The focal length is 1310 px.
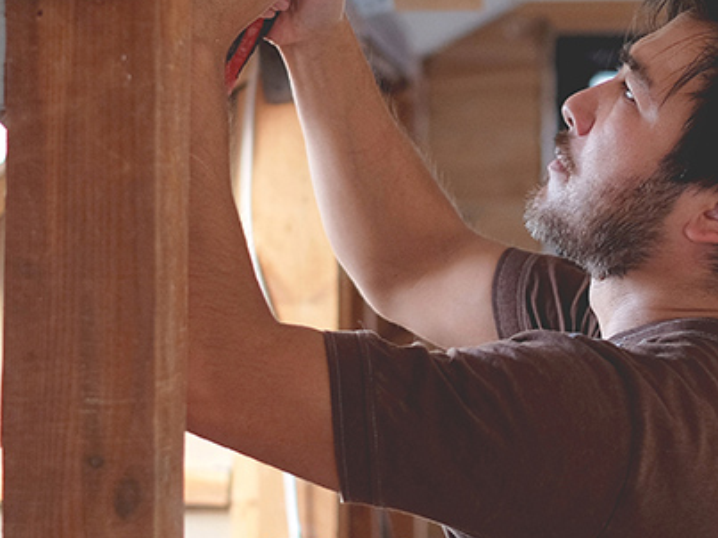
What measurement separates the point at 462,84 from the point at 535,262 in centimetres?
161

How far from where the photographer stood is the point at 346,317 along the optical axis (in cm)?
195

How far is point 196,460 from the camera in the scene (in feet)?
6.76

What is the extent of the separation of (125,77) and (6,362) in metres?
0.18

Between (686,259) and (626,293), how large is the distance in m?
0.07

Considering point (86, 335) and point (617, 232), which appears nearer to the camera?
point (86, 335)

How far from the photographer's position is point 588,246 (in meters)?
1.19

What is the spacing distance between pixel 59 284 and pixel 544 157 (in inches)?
90.0

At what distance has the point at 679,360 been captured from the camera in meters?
1.01

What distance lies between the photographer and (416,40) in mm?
2510

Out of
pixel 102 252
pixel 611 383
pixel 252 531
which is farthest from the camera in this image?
pixel 252 531

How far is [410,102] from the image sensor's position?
249 cm

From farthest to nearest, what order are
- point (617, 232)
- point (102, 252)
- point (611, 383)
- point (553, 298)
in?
point (553, 298)
point (617, 232)
point (611, 383)
point (102, 252)

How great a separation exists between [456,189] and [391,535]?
2.79ft

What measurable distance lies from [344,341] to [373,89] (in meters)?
0.49

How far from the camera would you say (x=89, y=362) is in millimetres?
785

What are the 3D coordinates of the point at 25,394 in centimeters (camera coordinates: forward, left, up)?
(79, 20, -7)

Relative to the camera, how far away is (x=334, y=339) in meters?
0.87

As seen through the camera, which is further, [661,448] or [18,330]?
[661,448]

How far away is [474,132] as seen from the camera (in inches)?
116

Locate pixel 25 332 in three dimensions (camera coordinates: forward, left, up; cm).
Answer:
(79, 20, -4)

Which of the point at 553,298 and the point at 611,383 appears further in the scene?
the point at 553,298

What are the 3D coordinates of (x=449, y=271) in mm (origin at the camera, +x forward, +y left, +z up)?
(1421, -99, -3)
